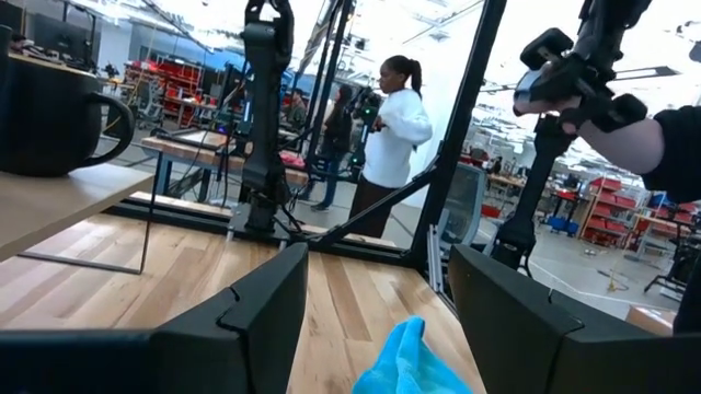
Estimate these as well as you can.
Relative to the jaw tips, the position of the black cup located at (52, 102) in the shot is higher.
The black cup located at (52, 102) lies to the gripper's left.
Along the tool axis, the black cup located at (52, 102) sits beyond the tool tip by 0.246 metres.
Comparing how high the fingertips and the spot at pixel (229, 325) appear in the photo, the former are higher.
